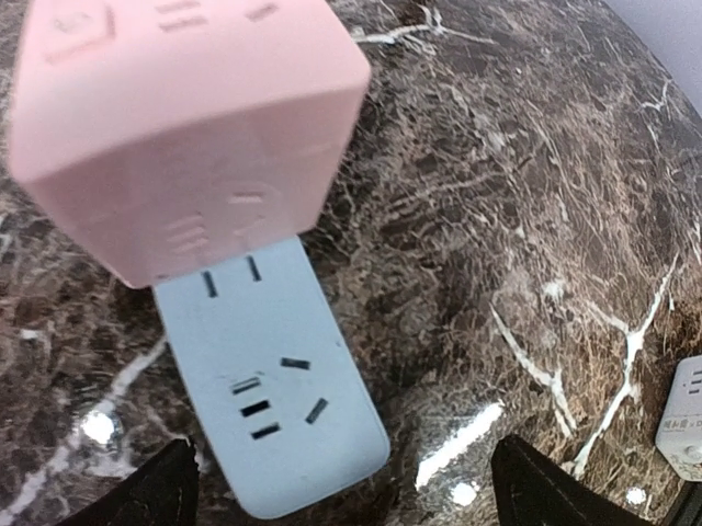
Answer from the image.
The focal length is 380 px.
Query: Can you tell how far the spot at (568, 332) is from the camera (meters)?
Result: Around 0.149 meters.
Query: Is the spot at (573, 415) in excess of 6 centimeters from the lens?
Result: Yes
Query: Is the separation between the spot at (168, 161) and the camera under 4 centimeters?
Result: No
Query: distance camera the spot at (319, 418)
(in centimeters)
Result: 9.2 centimeters, roughly.
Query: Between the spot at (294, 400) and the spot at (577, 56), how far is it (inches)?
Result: Roughly 13.1 inches in a straight line.
